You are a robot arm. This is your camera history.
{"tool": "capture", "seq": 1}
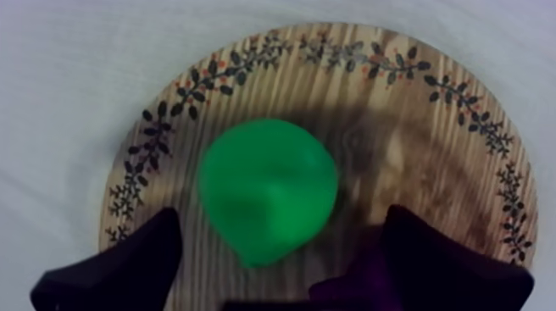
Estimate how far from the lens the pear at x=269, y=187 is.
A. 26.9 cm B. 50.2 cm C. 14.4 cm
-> C
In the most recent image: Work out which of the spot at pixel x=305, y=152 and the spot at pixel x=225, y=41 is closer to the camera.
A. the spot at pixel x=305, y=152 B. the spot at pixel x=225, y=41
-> A
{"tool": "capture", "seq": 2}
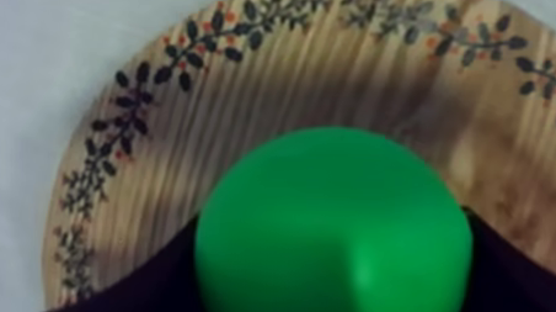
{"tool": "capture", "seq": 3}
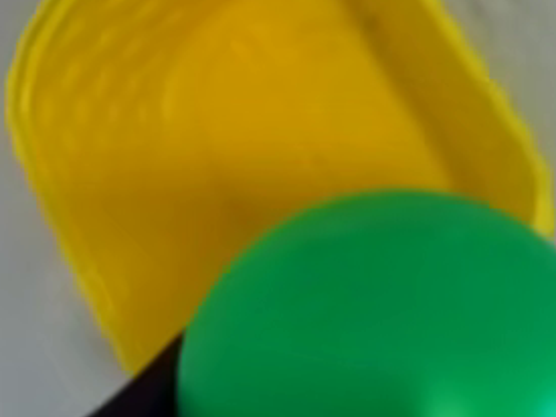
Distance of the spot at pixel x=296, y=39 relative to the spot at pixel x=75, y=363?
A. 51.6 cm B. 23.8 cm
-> B
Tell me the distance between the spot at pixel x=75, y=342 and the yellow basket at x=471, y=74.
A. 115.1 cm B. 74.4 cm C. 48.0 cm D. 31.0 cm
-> D
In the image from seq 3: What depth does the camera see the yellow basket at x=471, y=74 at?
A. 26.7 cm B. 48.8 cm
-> A
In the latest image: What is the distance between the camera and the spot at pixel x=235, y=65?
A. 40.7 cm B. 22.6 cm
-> A
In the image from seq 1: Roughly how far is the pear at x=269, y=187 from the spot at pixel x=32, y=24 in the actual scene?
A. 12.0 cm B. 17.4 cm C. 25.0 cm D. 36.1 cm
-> C
